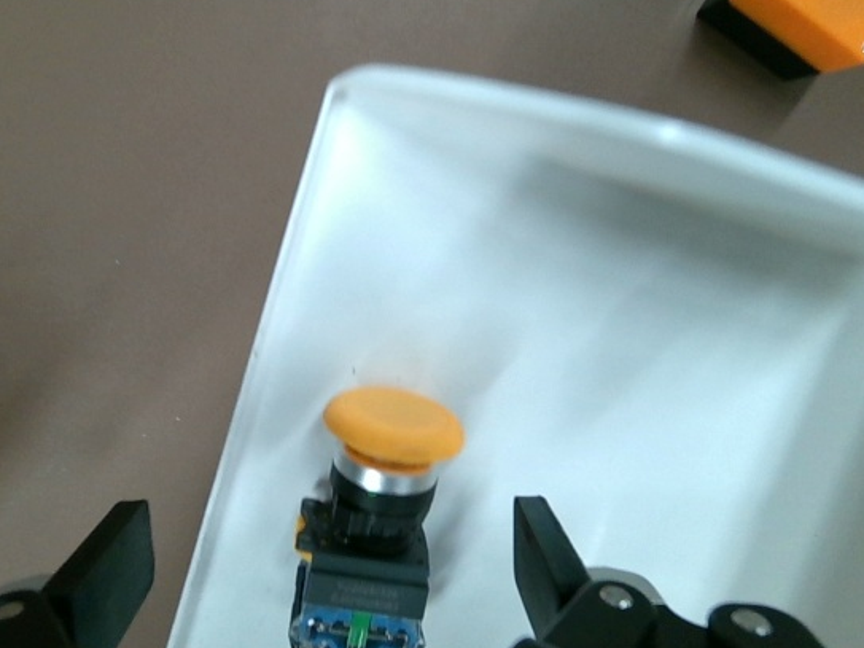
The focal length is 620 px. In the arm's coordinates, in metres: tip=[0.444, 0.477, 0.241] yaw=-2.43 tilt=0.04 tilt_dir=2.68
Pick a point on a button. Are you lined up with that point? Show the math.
Button: pixel (392, 475)
Where the gripper would land: (332, 508)
Offset right in the image: about 0.016 m
Offset up in the image: about 0.010 m
Image right, in the arm's axes = (cos(yaw), sin(yaw)) = (cos(-2.43), sin(-2.43)) = (-0.757, -0.653)
Image up, in the arm's axes = (-sin(yaw), cos(yaw)) = (0.653, -0.757)
Move = offset right * image right + offset up * image up = 0.016 * (-0.757, -0.653) + 0.010 * (0.653, -0.757) = (-0.006, -0.018) m
Goal = tip + move = (0.444, 0.477) + (-0.006, -0.018) = (0.438, 0.459) m
Length of the move = sqrt((-0.006)^2 + (-0.018)^2) = 0.019 m
Lined up (within 0.02 m)? 0.019 < 0.02, so yes
